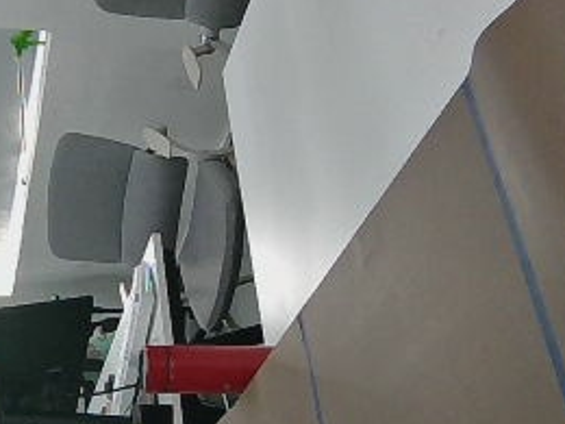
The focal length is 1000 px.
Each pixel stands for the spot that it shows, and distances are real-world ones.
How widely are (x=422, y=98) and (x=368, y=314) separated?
271 mm

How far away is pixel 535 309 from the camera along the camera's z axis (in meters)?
0.715

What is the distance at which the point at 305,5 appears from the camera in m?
1.445

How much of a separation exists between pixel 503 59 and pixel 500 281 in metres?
0.162

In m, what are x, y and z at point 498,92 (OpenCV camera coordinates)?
(0.157, -0.087, 0.768)

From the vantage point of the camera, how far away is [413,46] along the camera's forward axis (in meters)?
1.130

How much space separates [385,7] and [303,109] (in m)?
0.266

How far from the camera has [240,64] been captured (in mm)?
1722

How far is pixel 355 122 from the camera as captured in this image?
4.168 ft

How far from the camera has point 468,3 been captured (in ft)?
3.365

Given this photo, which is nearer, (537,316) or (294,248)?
(537,316)

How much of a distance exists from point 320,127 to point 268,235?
237 mm

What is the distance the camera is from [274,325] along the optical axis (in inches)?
59.20

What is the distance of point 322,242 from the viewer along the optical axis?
135.2 cm

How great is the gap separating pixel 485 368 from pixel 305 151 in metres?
0.694

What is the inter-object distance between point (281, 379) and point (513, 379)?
0.474 m

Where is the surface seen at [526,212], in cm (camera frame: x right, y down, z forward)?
(16.9, 0.0, 73.1)

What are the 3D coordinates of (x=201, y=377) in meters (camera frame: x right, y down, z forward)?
(-0.107, 0.218, 1.319)

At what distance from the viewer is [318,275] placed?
1351 mm
